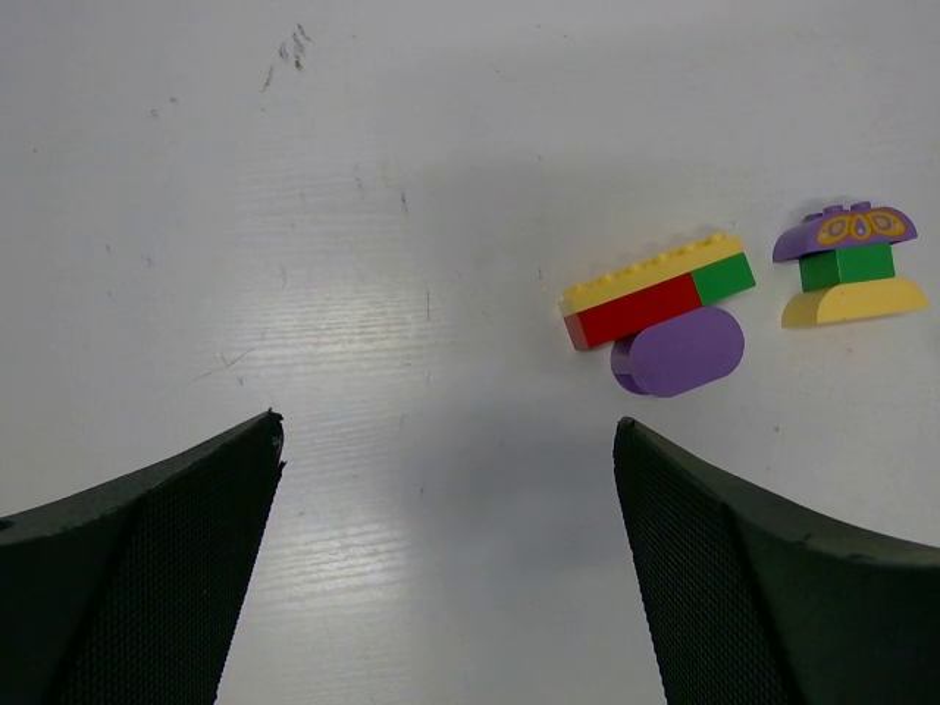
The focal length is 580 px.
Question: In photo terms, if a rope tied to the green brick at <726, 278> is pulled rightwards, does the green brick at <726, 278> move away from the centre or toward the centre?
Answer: away from the centre

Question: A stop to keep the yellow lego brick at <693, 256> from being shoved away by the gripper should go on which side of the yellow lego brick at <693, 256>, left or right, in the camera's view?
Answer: right

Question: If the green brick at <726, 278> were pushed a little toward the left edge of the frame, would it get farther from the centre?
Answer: no

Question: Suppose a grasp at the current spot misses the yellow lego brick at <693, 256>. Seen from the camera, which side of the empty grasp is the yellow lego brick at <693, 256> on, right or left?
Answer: right

